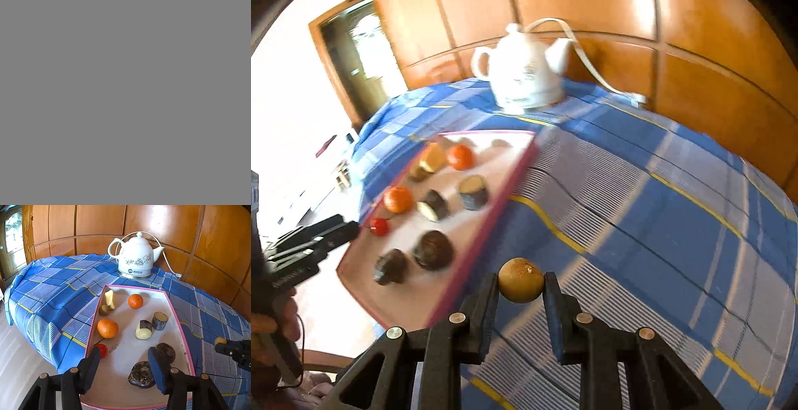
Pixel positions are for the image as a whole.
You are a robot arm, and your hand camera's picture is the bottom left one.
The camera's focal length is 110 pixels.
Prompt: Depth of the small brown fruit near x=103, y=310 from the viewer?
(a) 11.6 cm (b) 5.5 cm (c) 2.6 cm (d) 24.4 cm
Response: d

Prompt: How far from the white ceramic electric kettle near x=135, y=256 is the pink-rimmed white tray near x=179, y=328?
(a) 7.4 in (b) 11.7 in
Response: b

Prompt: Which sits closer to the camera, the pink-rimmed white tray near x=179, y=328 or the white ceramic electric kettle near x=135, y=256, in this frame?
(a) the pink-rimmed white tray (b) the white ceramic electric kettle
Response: a

